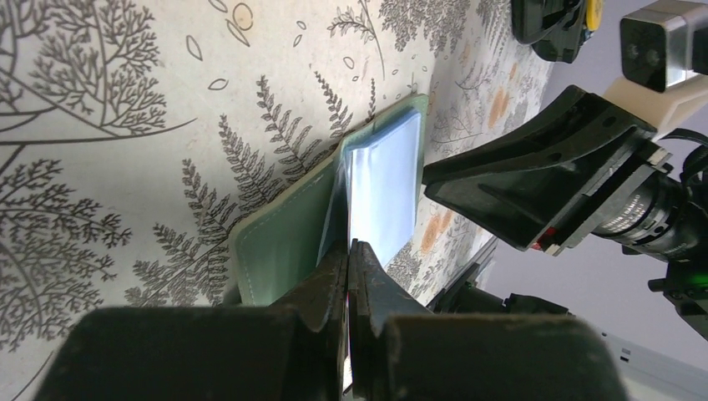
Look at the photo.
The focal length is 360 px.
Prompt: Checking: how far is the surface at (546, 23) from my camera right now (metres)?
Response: about 0.361 metres

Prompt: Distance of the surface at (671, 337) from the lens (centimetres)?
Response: about 65.9 centimetres

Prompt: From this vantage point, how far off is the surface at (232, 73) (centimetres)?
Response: about 11.0 centimetres

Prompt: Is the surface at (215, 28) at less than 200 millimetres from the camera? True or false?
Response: true

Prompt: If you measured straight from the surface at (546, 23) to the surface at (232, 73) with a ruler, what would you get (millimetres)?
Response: about 370 millimetres

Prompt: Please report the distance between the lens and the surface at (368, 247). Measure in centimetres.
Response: about 13.2 centimetres

